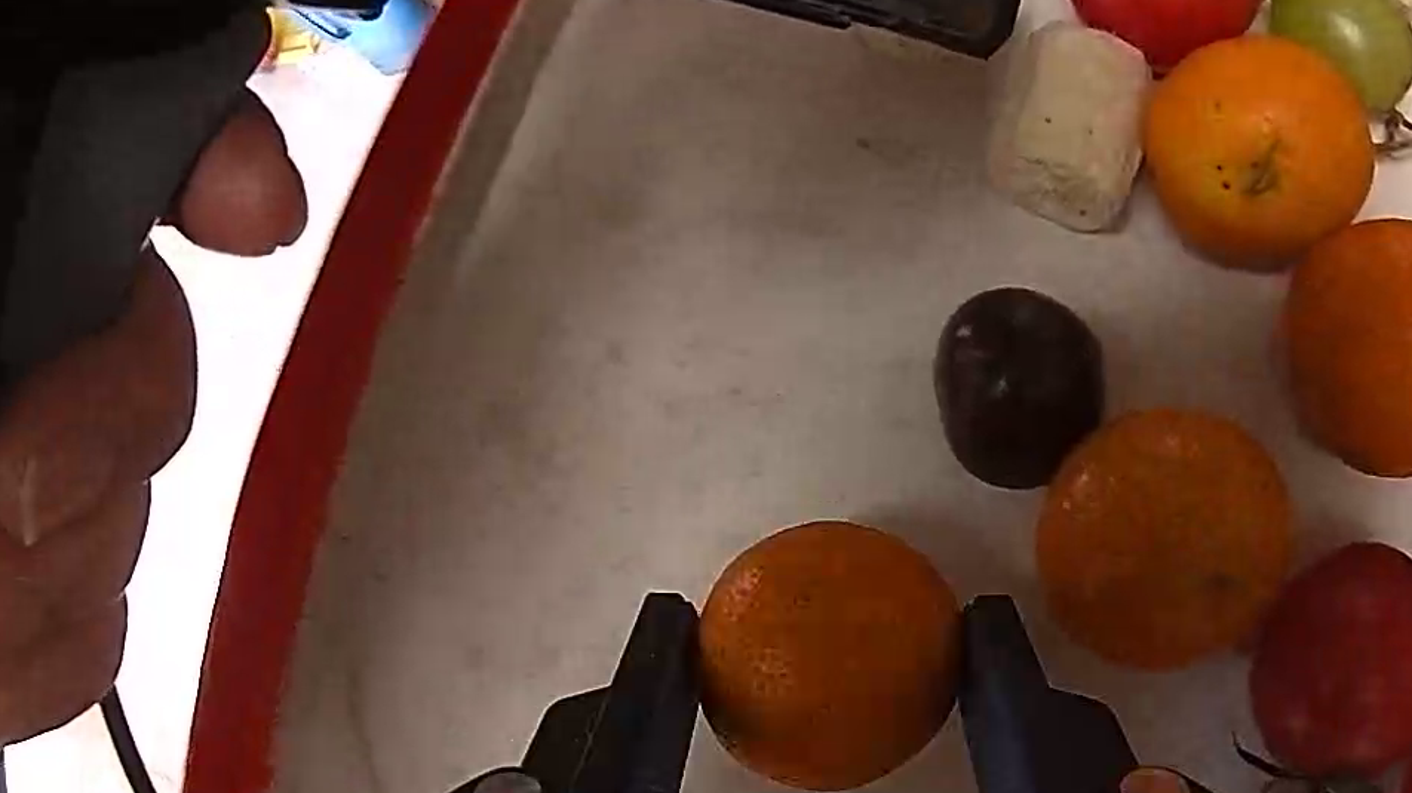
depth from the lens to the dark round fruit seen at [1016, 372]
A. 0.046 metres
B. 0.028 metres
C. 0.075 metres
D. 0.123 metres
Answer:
D.
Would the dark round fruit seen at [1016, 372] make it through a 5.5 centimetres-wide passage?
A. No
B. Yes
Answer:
B.
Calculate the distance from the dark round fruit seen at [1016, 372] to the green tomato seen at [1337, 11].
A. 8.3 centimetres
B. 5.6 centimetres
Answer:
A.
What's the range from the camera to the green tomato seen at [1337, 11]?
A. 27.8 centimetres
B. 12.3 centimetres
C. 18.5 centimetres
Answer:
B.
